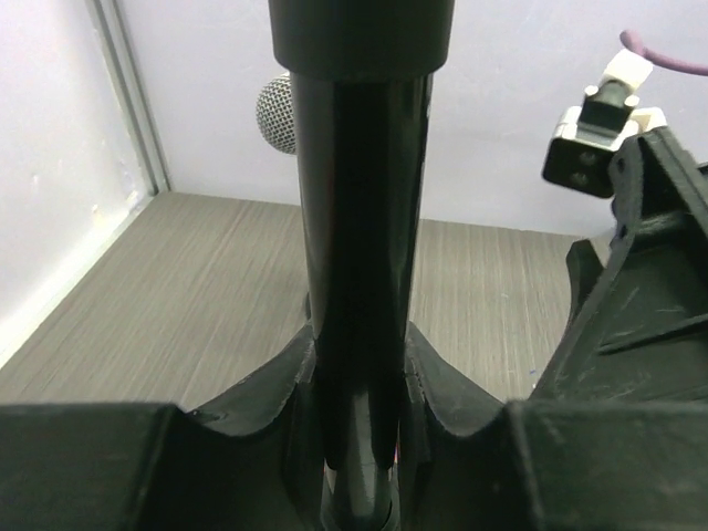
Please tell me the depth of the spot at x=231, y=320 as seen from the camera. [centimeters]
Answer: approximately 54.5 cm
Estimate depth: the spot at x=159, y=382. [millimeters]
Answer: approximately 482 mm
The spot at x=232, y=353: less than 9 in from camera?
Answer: no
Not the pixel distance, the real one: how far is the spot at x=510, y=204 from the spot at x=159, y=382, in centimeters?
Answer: approximately 50.6 cm
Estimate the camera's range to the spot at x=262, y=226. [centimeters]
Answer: approximately 67.8 cm
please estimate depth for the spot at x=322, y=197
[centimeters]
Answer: approximately 7.1 cm
